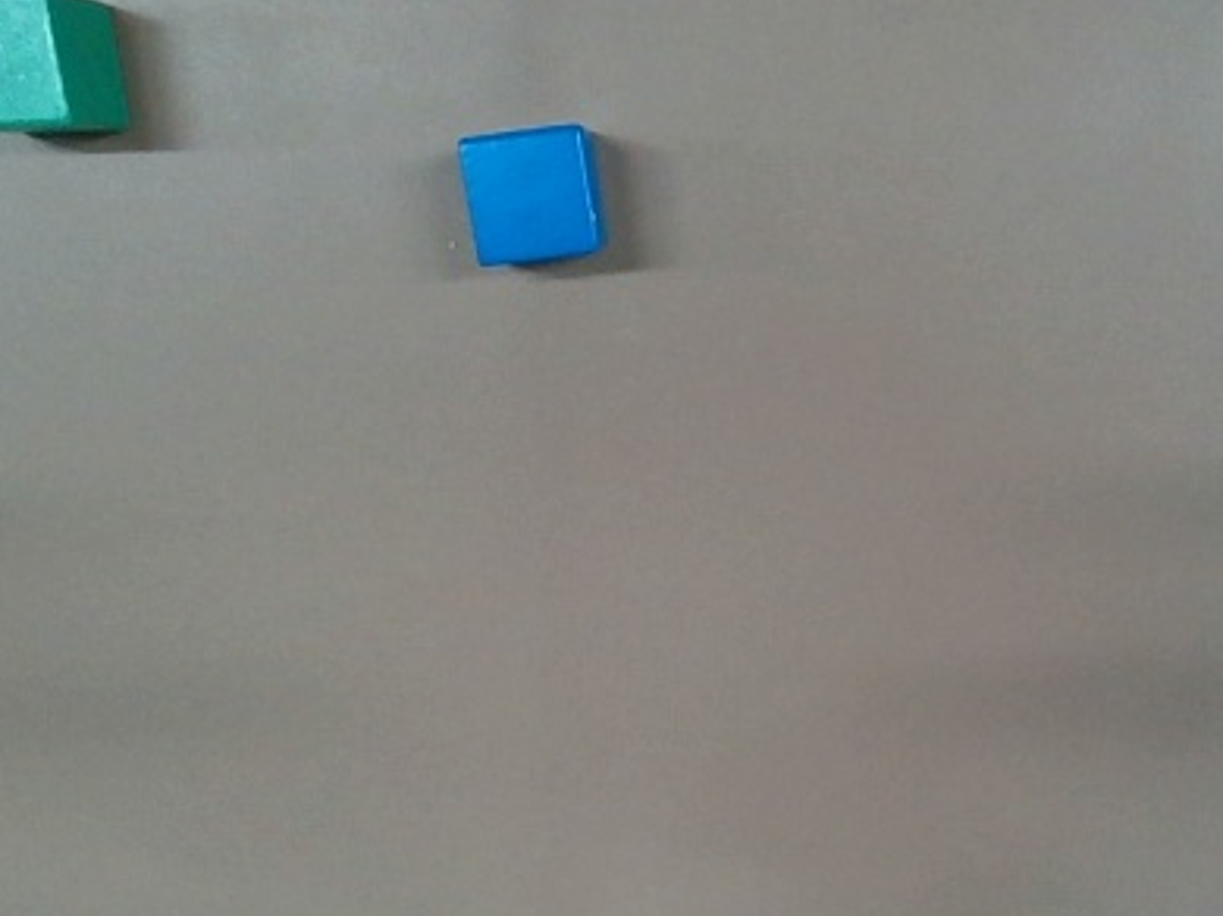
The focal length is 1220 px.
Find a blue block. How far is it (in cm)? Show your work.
Location: (531, 180)
Edge pixels: (524, 129), (542, 263)
Size in the image = sqrt((542 - 524)^2 + (263 - 129)^2) = 135 px
Physical size ≈ 4.7 cm
Depth = focal length * physical size / size in the image = 1220 * 4.7 / 135 = 42.5 cm
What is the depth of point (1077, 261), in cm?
53.3
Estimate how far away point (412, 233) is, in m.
0.529
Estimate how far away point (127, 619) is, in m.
0.585
